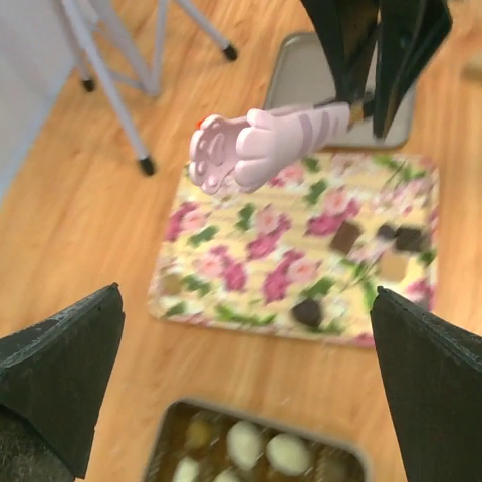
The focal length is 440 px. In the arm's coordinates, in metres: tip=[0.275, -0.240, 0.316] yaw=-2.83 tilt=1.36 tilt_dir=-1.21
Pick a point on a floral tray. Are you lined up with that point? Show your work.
Floral tray: at (247, 260)
Going straight down, the gripper lands at: (329, 402)
Offset right in the picture ≈ -0.077 m
Offset up in the picture ≈ 0.151 m
Picture right, in the arm's axes = (cos(yaw), sin(yaw)) = (cos(-2.83), sin(-2.83)) = (-0.952, -0.307)
Picture up, in the arm's axes = (-sin(yaw), cos(yaw)) = (0.307, -0.952)
Move = offset right × picture right + offset up × picture up = -0.077 × (-0.952, -0.307) + 0.151 × (0.307, -0.952) = (0.120, -0.120) m
Target = tip + move = (0.275, -0.240) + (0.120, -0.120) = (0.395, -0.360) m
Length of the move = √(0.120² + (-0.120)²) = 0.170 m
Lined up (within 0.02 m)? 0.170 ≥ 0.02, so no
